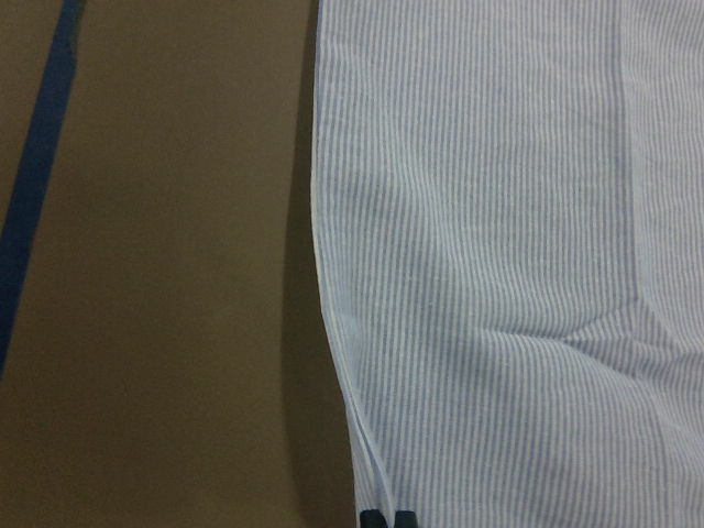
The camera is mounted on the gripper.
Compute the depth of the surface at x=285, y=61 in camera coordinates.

I'd estimate 8 inches.

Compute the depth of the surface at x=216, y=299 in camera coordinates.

I'd estimate 7 inches.

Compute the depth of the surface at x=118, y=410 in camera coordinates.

I'd estimate 6 inches.

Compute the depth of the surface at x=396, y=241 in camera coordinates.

I'd estimate 7 inches.

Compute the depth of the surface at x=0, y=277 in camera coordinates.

I'd estimate 6 inches.

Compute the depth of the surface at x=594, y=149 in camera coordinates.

I'd estimate 8 inches.

